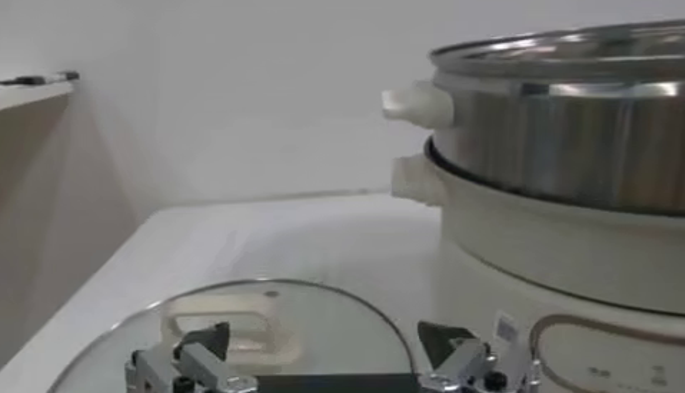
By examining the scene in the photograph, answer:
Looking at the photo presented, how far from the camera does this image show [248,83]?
674 millimetres

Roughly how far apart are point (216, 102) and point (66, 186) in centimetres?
28.4

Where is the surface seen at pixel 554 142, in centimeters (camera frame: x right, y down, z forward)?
(10.7, -2.7, 25.1)

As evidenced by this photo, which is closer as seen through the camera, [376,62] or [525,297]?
[525,297]

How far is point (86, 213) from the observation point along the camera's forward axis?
72.7 centimetres

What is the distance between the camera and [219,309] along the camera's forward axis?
32.2 centimetres

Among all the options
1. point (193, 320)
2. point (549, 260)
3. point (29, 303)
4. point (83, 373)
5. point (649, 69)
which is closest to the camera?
point (649, 69)

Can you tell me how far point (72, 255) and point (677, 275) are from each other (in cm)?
80.1

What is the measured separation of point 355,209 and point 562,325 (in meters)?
0.41

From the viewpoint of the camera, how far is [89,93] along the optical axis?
0.67m

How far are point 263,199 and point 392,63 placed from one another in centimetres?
27.4

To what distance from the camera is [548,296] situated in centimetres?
28.3

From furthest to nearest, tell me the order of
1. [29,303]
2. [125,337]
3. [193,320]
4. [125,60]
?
[29,303], [125,60], [125,337], [193,320]

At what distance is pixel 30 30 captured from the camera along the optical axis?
0.64 meters

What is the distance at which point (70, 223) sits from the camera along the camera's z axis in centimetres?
73.1

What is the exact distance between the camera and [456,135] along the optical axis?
0.31 metres

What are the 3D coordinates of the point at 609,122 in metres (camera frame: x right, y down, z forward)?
(0.124, -0.034, 0.231)

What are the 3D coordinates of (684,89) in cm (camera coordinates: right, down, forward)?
(14.4, -4.5, 21.4)

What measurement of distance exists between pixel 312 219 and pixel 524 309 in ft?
1.25

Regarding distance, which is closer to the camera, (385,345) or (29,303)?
(385,345)

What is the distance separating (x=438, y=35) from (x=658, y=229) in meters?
0.48

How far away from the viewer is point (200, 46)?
657mm

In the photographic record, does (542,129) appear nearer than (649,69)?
No
